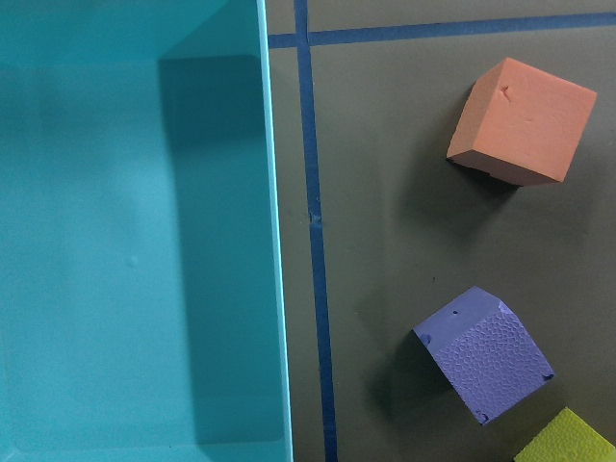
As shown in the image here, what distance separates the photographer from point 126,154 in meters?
0.340

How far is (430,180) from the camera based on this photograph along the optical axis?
342 millimetres

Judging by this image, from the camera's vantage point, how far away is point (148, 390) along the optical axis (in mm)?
356

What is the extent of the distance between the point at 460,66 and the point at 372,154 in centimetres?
9.2

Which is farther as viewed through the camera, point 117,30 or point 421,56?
point 421,56

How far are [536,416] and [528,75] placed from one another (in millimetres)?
261

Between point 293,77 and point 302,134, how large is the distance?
4.2 cm

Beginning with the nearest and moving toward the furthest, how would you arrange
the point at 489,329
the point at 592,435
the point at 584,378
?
the point at 489,329 < the point at 592,435 < the point at 584,378

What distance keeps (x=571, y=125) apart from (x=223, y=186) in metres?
0.240

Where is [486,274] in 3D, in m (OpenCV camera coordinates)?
(0.138, 0.032, 0.348)

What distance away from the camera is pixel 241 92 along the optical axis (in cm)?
33.5

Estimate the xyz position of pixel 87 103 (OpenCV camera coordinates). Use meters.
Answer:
(-0.166, -0.098, 0.336)

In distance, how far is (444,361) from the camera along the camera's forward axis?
297 millimetres

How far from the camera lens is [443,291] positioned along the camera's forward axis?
13.75 inches

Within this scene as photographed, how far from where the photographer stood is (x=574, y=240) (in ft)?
1.133

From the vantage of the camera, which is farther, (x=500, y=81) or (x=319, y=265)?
(x=319, y=265)

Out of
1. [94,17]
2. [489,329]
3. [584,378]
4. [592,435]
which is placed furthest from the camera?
[584,378]

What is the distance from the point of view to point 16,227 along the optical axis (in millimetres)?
345

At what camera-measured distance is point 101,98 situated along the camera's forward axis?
336mm

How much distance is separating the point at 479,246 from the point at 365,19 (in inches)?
7.55

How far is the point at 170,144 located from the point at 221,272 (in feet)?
0.344

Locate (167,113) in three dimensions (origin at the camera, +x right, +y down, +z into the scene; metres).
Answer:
(-0.106, -0.091, 0.337)

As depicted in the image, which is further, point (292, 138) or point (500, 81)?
point (292, 138)
